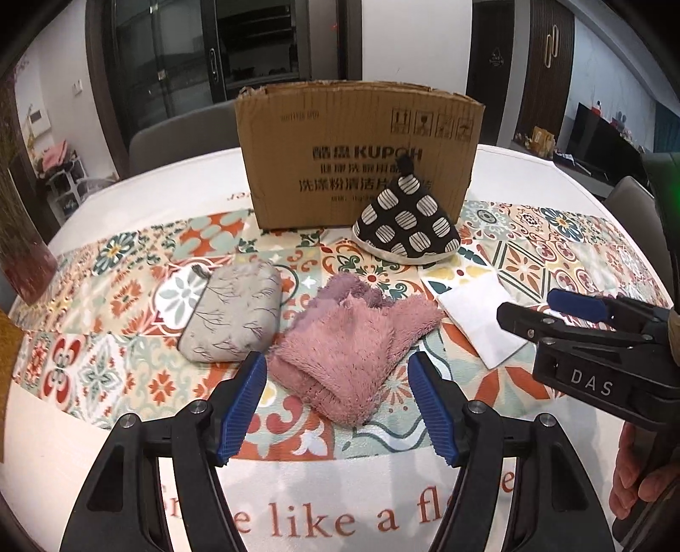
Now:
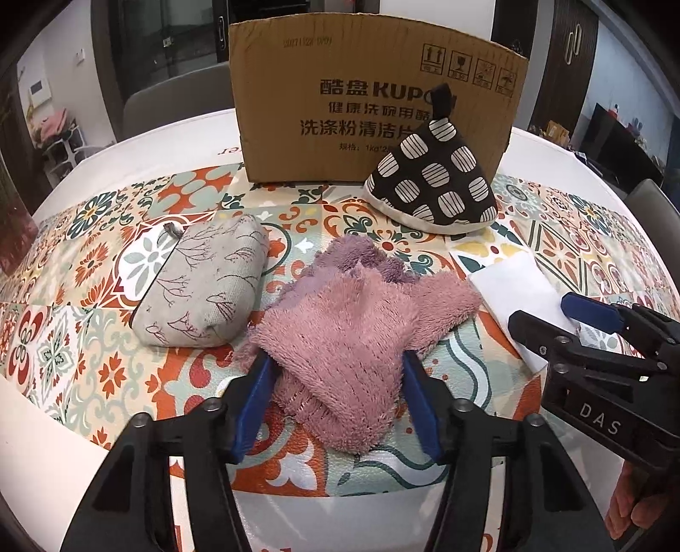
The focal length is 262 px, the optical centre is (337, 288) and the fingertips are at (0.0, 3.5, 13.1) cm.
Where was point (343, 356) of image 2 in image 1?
[341, 360]
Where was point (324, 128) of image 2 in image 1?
[317, 185]
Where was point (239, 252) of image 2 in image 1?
[263, 292]
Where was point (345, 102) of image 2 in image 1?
[333, 163]
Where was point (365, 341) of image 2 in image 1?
[356, 350]
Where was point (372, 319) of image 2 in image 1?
[360, 334]
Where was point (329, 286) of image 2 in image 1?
[329, 315]
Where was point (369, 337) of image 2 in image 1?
[358, 347]
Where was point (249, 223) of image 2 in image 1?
[267, 269]
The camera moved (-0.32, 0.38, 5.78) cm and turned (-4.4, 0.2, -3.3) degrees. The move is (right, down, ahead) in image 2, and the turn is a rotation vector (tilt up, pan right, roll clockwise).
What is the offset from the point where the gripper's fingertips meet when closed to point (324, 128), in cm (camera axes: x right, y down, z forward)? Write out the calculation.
Same point in image 1: (317, 185)
Lens distortion: too large to triangulate
Estimated depth ≈ 17.3 cm
Right of the camera ≈ -1.0 cm
Down from the camera ≈ -12.3 cm
Offset = (right, down, depth) - fingertips = (-1.0, -12.3, 17.3) - (0.0, 3.5, 13.1) = (-1.0, -15.8, 4.2) cm
Would closing now pinch that exact spot? no
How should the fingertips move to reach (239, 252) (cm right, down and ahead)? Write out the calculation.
Same point in image 1: (263, 292)
Lens distortion: too large to triangulate
Estimated depth ≈ 13.4 cm
Right of the camera ≈ -5.3 cm
Down from the camera ≈ -2.0 cm
Offset = (right, down, depth) - fingertips = (-5.3, -2.0, 13.4) - (0.0, 3.5, 13.1) = (-5.3, -5.5, 0.3) cm
Would closing now pinch that exact spot? no
